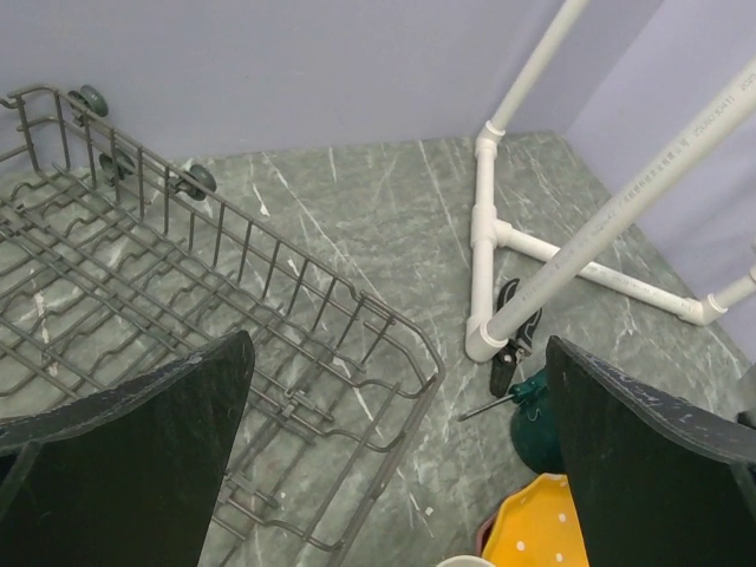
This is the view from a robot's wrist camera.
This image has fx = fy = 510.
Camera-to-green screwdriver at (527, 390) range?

Approximately 53.0 cm.

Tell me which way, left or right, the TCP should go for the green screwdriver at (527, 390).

Right.

